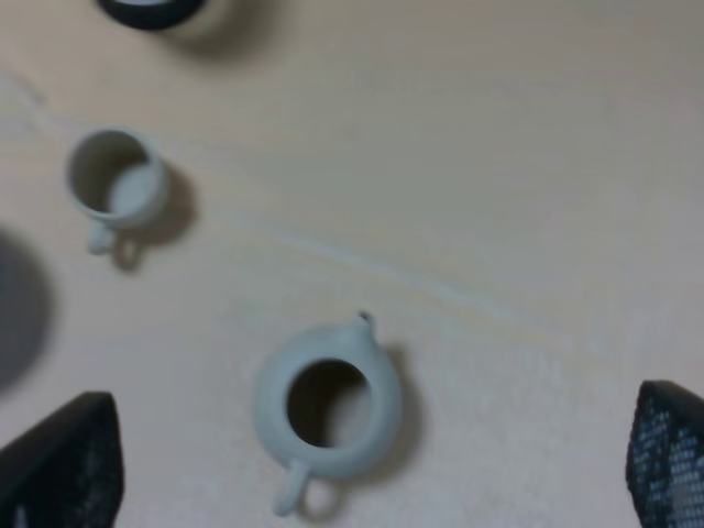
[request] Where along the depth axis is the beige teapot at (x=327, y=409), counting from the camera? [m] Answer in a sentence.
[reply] In camera coordinates, the beige teapot at (x=327, y=409) has a depth of 0.415 meters.
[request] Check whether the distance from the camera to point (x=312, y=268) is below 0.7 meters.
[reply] Yes
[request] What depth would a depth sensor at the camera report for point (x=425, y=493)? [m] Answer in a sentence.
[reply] Seen from the camera, point (x=425, y=493) lies at a depth of 0.423 meters.
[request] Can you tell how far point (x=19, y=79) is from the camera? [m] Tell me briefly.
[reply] The camera depth at point (x=19, y=79) is 0.433 meters.
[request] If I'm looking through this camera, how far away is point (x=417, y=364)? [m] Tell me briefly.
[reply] The camera is separated from point (x=417, y=364) by 0.434 meters.
